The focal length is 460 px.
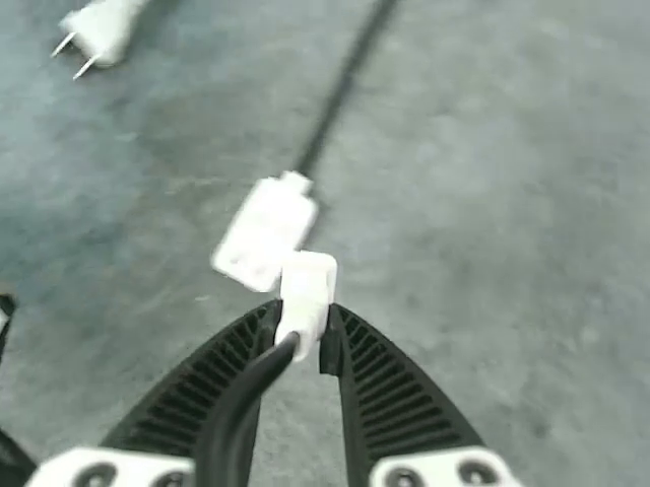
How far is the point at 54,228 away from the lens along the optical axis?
0.222 metres

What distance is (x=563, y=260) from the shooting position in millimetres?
242

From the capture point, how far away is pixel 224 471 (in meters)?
0.076

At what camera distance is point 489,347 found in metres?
0.248

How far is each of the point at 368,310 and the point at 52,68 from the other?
7.48 inches

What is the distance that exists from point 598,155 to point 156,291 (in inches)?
9.23

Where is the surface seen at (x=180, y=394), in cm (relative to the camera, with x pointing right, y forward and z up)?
(-3.0, 8.8, -2.9)

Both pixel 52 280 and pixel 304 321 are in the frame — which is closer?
pixel 304 321

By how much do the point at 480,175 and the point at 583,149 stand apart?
0.054m

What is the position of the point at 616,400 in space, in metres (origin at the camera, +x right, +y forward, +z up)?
(0.158, 0.258, -0.088)

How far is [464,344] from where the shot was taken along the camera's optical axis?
24.7 centimetres

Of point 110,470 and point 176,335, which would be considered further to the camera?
point 176,335

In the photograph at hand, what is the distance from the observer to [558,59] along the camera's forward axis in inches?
8.89

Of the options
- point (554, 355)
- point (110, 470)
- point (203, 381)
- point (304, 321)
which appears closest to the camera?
point (110, 470)

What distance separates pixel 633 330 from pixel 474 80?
0.160 m

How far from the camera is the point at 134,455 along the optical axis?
0.239ft

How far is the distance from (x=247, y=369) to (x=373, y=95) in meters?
0.163

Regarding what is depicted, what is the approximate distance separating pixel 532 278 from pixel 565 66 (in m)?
0.107

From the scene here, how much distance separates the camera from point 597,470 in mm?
267

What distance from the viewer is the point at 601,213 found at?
0.784 feet

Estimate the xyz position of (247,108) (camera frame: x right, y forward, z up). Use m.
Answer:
(-0.042, 0.219, 0.065)

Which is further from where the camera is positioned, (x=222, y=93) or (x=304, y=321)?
(x=222, y=93)

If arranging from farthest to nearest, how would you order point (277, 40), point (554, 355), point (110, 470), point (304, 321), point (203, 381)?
point (554, 355) > point (277, 40) > point (304, 321) > point (203, 381) > point (110, 470)
